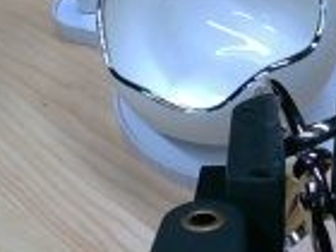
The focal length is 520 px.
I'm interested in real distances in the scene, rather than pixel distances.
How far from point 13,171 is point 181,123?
12.7 cm

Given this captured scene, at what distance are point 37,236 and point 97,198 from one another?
3.8 cm

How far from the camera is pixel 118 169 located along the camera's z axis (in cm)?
33.3

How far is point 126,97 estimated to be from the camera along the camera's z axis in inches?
11.36

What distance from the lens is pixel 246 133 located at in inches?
3.62

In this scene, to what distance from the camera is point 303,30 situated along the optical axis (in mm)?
259

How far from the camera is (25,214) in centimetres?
32.1

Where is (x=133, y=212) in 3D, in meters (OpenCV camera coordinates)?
(-0.018, 0.050, 0.311)

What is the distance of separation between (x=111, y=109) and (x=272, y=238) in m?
0.294

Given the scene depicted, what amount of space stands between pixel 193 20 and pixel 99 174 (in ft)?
0.372

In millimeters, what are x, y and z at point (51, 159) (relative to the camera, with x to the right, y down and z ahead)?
(-70, 21, 346)

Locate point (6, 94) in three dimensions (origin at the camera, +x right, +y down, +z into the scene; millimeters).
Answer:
(-110, -22, 389)

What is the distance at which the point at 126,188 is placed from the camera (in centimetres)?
32.2

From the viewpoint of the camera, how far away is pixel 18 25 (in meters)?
0.441

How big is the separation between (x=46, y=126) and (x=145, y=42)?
11.1 centimetres

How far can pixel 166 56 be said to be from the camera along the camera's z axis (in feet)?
0.910

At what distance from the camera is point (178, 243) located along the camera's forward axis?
0.224 ft
